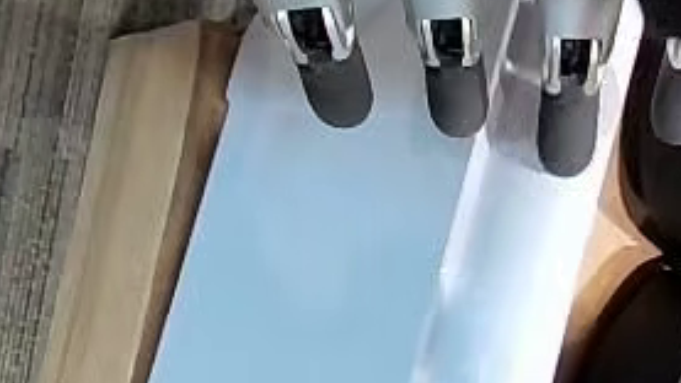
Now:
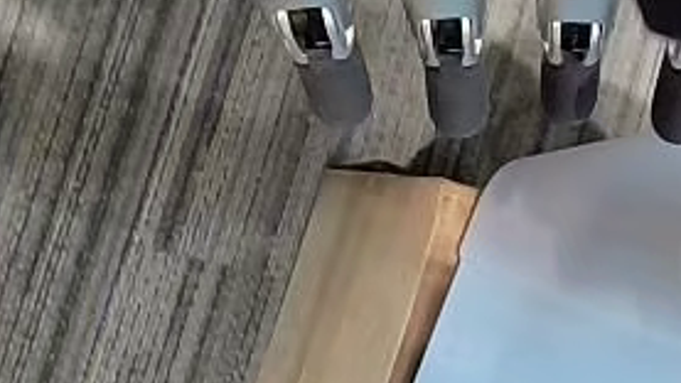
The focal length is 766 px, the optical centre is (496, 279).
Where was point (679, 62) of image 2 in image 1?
on the gripper
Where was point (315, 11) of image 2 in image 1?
on the gripper
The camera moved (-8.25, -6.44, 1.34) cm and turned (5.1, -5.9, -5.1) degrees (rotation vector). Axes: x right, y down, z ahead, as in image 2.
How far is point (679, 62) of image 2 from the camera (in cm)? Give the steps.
Match in image 1: it moves with the camera, so can't triangulate
Estimated depth ≈ 14.8 cm
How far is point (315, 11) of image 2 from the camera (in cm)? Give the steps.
Match in image 1: it moves with the camera, so can't triangulate
Estimated depth ≈ 13.2 cm
